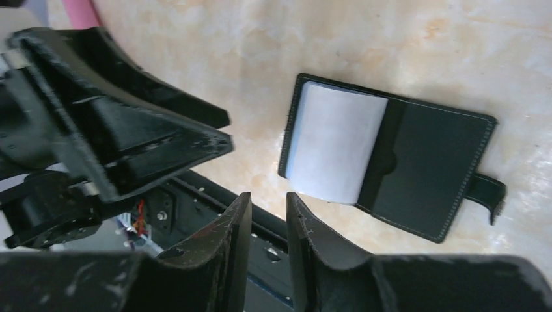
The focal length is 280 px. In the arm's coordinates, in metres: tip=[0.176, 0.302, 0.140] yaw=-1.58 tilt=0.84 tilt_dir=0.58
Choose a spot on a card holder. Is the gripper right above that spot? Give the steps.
Card holder: at (420, 178)
Going straight down, the gripper lands at: (337, 160)
Offset right in the image ≈ 0.064 m
Offset up in the image ≈ -0.007 m
Image right, in the arm's axes = (cos(yaw), sin(yaw)) = (cos(-1.58), sin(-1.58)) = (-0.009, -1.000)
Image up, in the arm's axes = (-sin(yaw), cos(yaw)) = (1.000, -0.009)
Move = offset right × image right + offset up × image up = 0.064 × (-0.009, -1.000) + (-0.007) × (1.000, -0.009) = (-0.008, -0.064) m
Target = tip + move = (0.176, 0.302) + (-0.008, -0.064) = (0.168, 0.238) m
Length of the move = √((-0.008)² + (-0.064)²) = 0.064 m
Lined up (within 0.02 m)? 0.064 ≥ 0.02, so no
